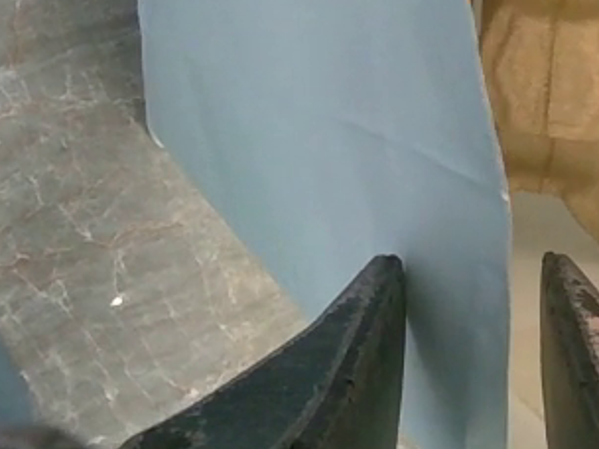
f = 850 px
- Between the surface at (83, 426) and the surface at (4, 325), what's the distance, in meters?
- 0.059 m
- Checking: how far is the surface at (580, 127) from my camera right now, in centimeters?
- 19.2 cm
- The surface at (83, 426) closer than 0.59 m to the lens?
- Yes
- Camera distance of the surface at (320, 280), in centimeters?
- 19.1 cm
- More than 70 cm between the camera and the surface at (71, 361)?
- No
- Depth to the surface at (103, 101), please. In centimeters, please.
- 35.9 cm
